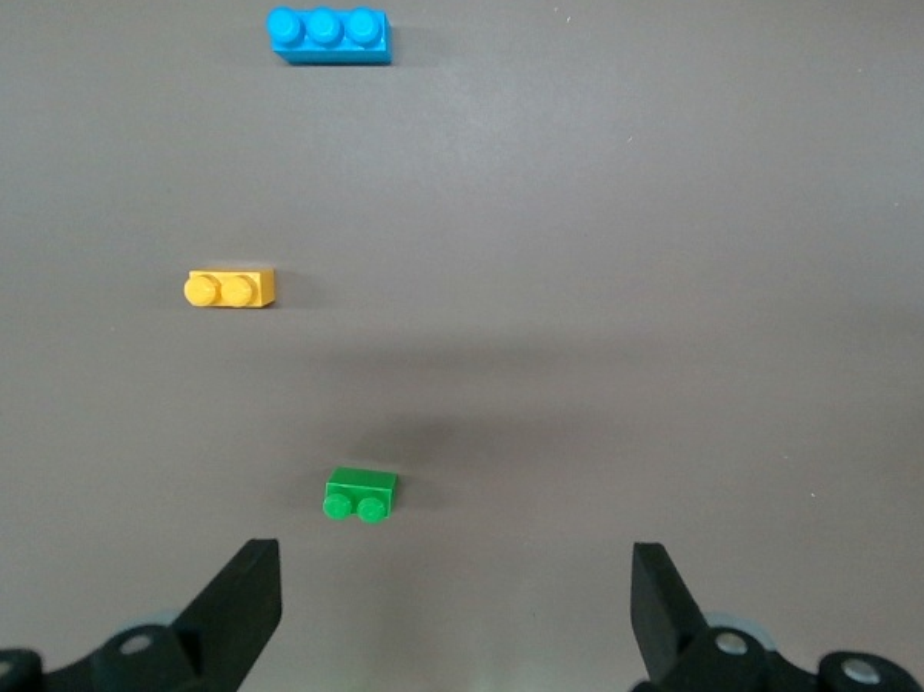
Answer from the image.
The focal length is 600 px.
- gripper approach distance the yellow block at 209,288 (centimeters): 35.5
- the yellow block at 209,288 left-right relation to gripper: left
